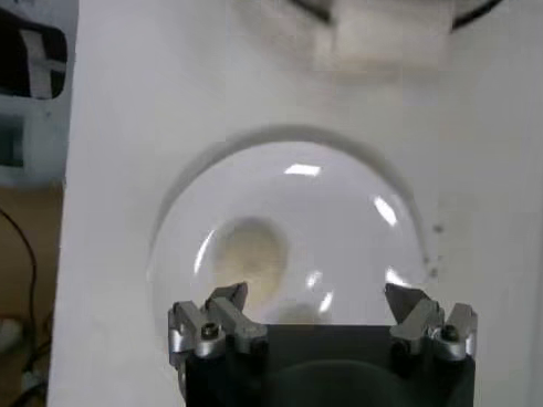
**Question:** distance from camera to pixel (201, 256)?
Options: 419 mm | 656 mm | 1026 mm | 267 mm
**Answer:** 419 mm

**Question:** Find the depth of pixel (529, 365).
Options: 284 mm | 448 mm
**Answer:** 448 mm

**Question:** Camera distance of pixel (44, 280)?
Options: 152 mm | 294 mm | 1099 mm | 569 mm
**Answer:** 1099 mm

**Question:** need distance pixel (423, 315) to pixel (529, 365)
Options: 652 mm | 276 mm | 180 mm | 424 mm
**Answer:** 424 mm

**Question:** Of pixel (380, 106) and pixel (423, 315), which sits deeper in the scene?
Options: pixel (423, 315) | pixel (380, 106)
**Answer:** pixel (380, 106)

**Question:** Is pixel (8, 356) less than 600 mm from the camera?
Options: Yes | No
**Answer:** No

